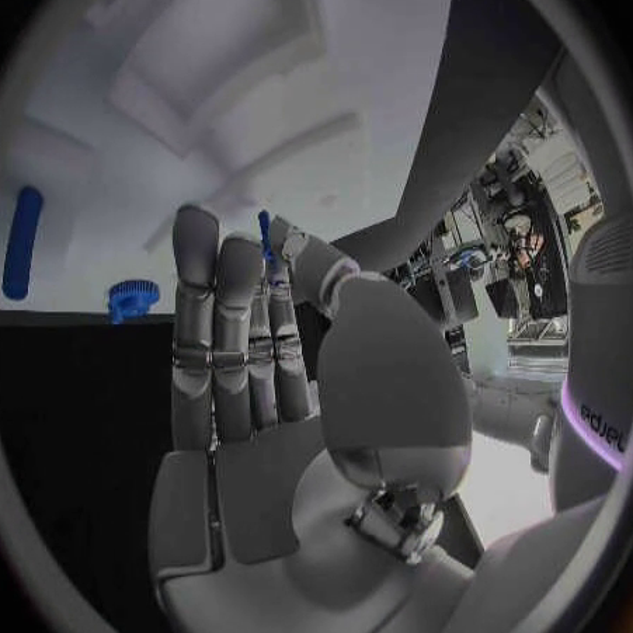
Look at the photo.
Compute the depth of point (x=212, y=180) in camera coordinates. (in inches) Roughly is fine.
Around 4 inches.
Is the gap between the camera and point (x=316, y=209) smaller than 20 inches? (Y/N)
Y
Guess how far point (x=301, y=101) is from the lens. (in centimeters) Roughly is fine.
Roughly 7 centimeters.
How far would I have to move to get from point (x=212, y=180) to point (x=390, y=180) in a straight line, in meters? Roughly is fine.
Best guess: 0.15 meters.
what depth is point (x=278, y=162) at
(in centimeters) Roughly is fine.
Close to 10 centimeters.
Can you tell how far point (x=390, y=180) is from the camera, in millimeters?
The depth is 150 millimeters.
